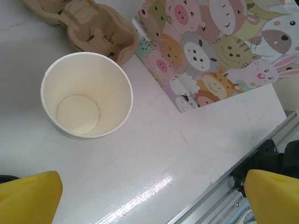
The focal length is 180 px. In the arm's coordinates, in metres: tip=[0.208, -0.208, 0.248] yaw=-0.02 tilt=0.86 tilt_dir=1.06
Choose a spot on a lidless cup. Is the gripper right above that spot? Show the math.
Lidless cup: pixel (93, 79)
Spot straight below the gripper: (82, 171)
Gap right in the picture ≈ -0.012 m (measured parallel to the ground, though from here the point appears right of the landing spot)
Gap up in the picture ≈ 0.113 m
Picture right, in the arm's axes = (cos(yaw), sin(yaw)) = (cos(-0.02), sin(-0.02)) = (1.000, -0.020)
Picture up, in the arm's axes = (-sin(yaw), cos(yaw)) = (0.020, 1.000)
Move = gap right × picture right + gap up × picture up = -0.012 × (1.000, -0.020) + 0.113 × (0.020, 1.000) = (-0.010, 0.113) m
Goal = tip + move = (0.208, -0.208) + (-0.010, 0.113) = (0.198, -0.095) m
Distance to move = √((-0.010)² + 0.113²) = 0.113 m
Lined up (within 0.02 m)? 0.113 ≥ 0.02, so no
